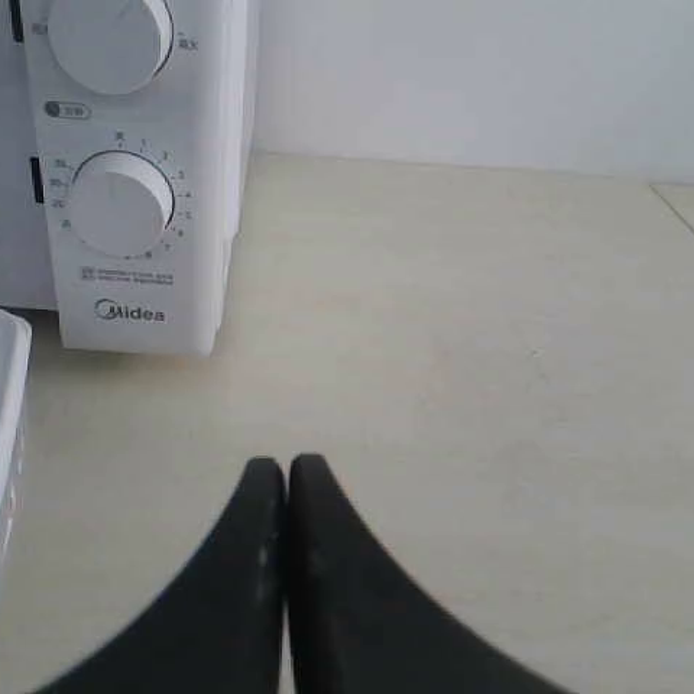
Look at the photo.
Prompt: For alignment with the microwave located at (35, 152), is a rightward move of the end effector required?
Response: no

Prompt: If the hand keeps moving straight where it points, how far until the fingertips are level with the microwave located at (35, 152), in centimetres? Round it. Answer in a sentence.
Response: The microwave located at (35, 152) lies ahead of the gripper tips, along the gripper axis, by 25 centimetres.

